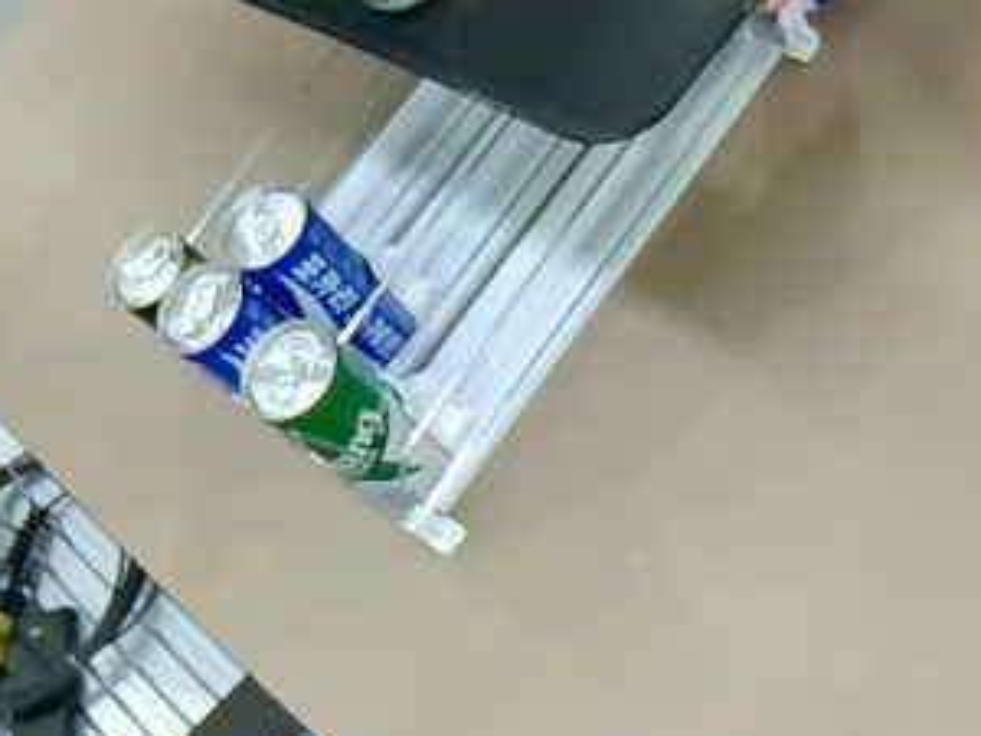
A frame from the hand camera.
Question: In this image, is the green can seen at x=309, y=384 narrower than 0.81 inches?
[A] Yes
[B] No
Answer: [B] No

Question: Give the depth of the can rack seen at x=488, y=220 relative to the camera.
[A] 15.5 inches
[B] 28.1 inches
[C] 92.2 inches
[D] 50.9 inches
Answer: [B] 28.1 inches

